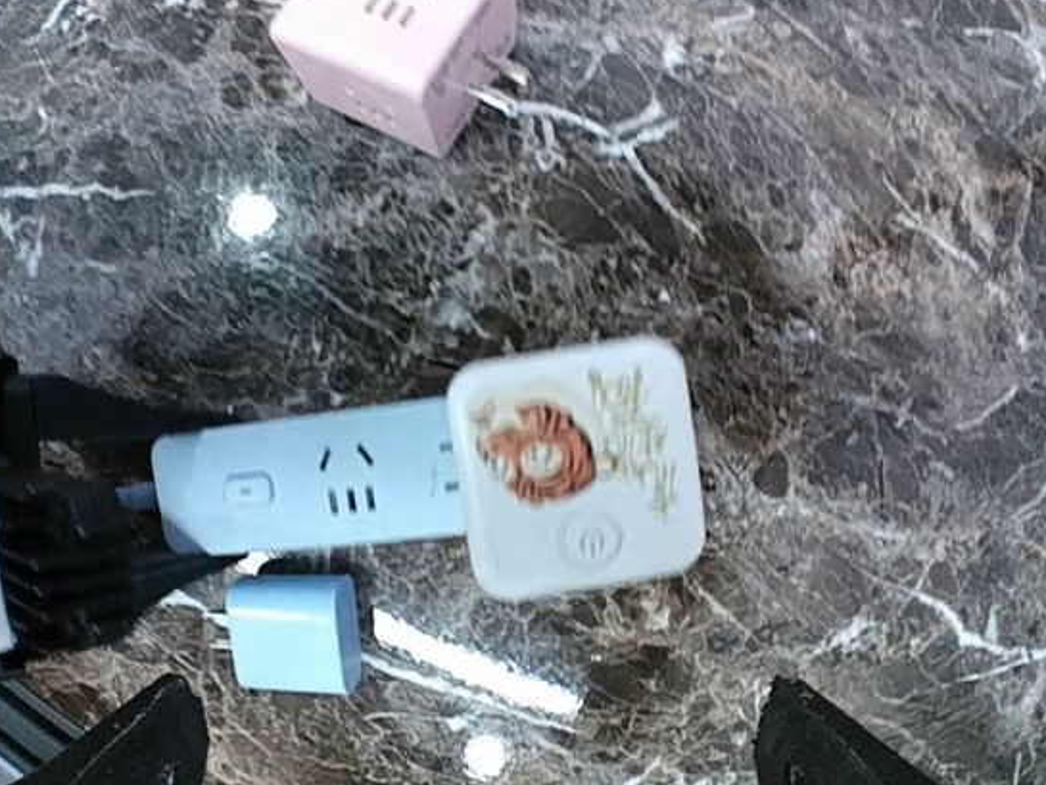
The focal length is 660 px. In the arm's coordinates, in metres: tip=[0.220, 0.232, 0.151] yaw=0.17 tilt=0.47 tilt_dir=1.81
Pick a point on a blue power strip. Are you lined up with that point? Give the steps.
Blue power strip: pixel (317, 488)
Where the gripper would land: (497, 543)
Offset right in the picture ≈ -0.058 m
Offset up in the picture ≈ 0.023 m
Picture right, in the arm's axes = (cos(yaw), sin(yaw)) = (cos(0.17), sin(0.17)) = (0.986, 0.169)
Picture up, in the arm's axes = (-sin(yaw), cos(yaw)) = (-0.169, 0.986)
Move = offset right × picture right + offset up × picture up = -0.058 × (0.986, 0.169) + 0.023 × (-0.169, 0.986) = (-0.061, 0.013) m
Goal = tip + move = (0.220, 0.232) + (-0.061, 0.013) = (0.159, 0.245) m
Distance to move = √((-0.061)² + 0.013²) = 0.062 m
Lined up (within 0.02 m)? 0.062 ≥ 0.02, so no
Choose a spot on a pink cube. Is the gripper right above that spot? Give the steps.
Pink cube: pixel (400, 25)
Where the gripper would land: (497, 543)
Offset right in the picture ≈ -0.028 m
Offset up in the picture ≈ 0.164 m
Picture right, in the arm's axes = (cos(yaw), sin(yaw)) = (cos(0.17), sin(0.17)) = (0.986, 0.169)
Picture up, in the arm's axes = (-sin(yaw), cos(yaw)) = (-0.169, 0.986)
Move = offset right × picture right + offset up × picture up = -0.028 × (0.986, 0.169) + 0.164 × (-0.169, 0.986) = (-0.055, 0.157) m
Goal = tip + move = (0.220, 0.232) + (-0.055, 0.157) = (0.165, 0.389) m
Distance to move = √((-0.055)² + 0.157²) = 0.166 m
Lined up (within 0.02 m)? 0.166 ≥ 0.02, so no
